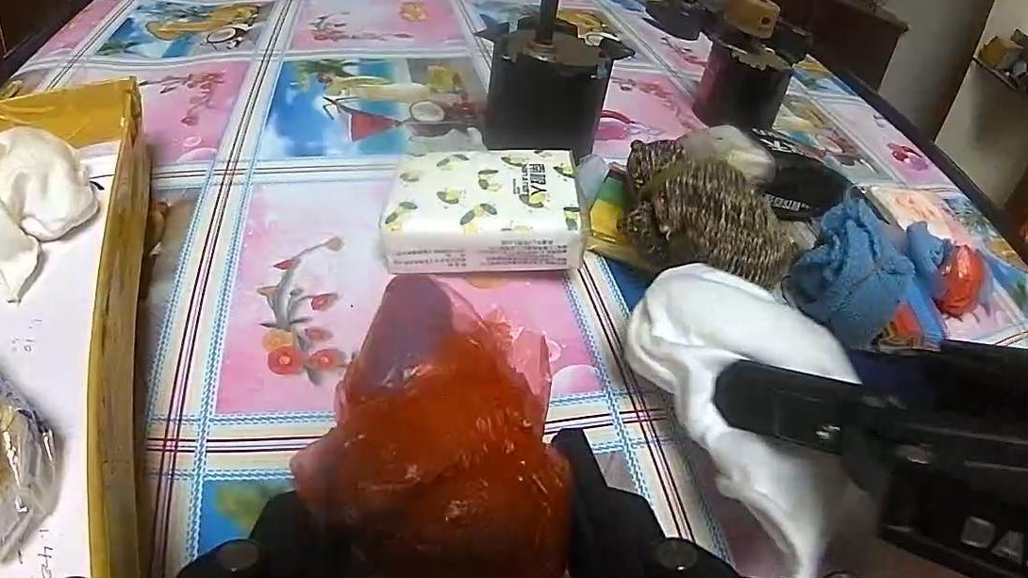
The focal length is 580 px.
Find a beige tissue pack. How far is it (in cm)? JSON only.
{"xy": [475, 211], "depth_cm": 20.8}
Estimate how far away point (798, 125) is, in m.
0.38
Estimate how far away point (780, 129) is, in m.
0.37
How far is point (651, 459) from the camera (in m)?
0.17
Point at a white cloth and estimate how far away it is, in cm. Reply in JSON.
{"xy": [20, 189], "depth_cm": 18.6}
